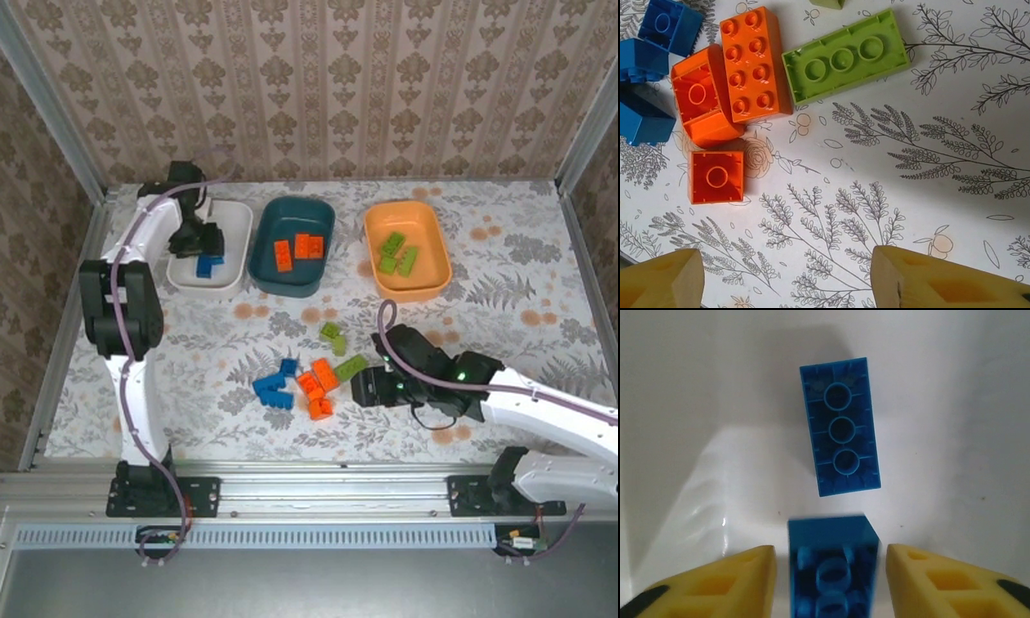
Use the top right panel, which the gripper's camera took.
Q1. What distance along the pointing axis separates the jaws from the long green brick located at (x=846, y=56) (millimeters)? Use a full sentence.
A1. Depth-wise, along the approach, the long green brick located at (x=846, y=56) lies in front of the fingers by 108 millimeters.

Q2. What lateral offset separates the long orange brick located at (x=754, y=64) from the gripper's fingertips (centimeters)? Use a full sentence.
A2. I need to move sideways to line up with the long orange brick located at (x=754, y=64), and the move is 1.7 centimeters to the left.

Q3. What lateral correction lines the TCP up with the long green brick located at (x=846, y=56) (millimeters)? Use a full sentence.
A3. The TCP must translate sideways to align with the long green brick located at (x=846, y=56), by 34 millimeters to the right.

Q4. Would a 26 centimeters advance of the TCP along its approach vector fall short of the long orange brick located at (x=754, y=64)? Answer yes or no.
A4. No.

